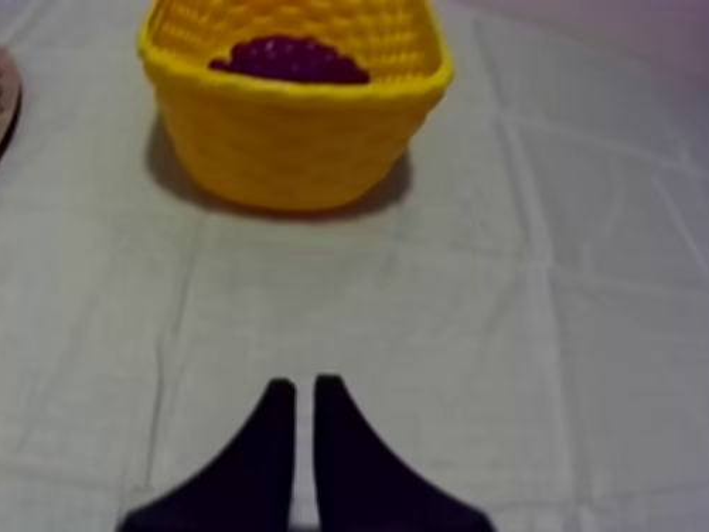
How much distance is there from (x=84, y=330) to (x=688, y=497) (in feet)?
1.236

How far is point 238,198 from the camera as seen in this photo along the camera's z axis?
0.331 metres

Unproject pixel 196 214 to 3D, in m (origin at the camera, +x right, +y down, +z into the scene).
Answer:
(-0.098, -0.032, 0.331)

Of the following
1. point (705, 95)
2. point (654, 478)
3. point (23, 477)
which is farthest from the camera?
point (705, 95)

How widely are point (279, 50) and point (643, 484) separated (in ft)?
1.228

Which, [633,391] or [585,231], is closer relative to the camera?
[633,391]

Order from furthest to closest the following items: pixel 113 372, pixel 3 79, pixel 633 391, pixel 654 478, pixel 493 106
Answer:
pixel 493 106
pixel 3 79
pixel 633 391
pixel 654 478
pixel 113 372

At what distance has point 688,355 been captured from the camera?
1.152ft

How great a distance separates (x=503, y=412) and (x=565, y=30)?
532mm

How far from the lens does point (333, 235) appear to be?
343 millimetres

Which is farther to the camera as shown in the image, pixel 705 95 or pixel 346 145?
pixel 705 95

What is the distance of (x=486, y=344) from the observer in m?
0.319

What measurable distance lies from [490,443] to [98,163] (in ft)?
0.989

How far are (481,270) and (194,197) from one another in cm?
19.1

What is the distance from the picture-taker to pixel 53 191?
0.316 metres

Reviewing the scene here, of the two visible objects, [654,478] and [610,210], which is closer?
[654,478]

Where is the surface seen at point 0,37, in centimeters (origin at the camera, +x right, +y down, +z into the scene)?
(-32.6, -21.5, 40.2)

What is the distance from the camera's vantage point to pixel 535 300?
13.73 inches

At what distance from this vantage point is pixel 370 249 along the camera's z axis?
1.126 feet

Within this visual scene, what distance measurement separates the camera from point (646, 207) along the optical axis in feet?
1.450

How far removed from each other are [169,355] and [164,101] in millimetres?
136

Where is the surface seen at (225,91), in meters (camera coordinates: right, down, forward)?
(-0.061, -0.084, 0.250)

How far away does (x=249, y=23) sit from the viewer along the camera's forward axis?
0.426 meters
